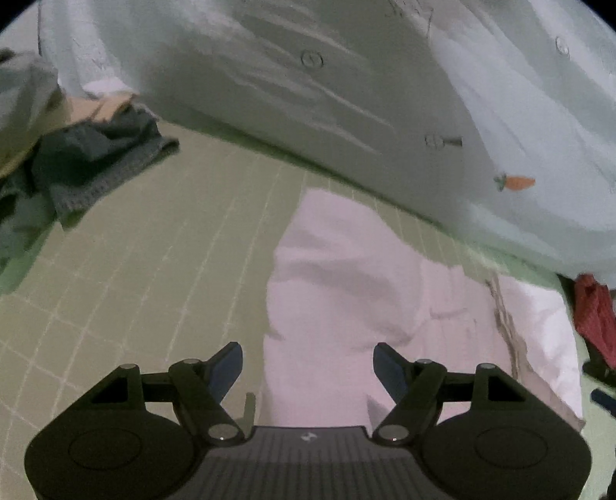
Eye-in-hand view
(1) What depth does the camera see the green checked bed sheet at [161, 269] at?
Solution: It's roughly 22.2 cm from the lens.
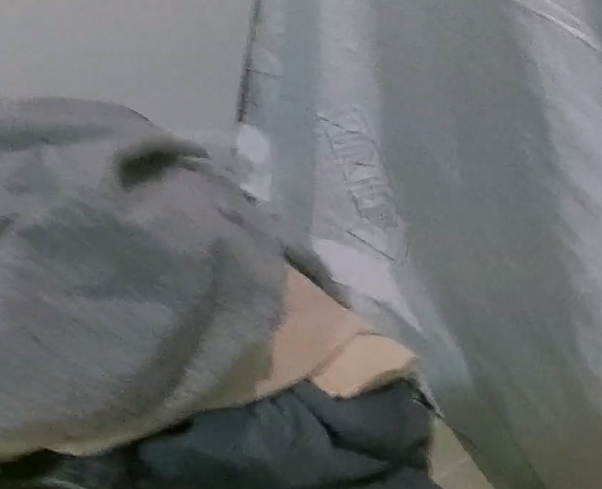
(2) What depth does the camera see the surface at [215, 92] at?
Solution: It's roughly 54.6 cm from the lens.
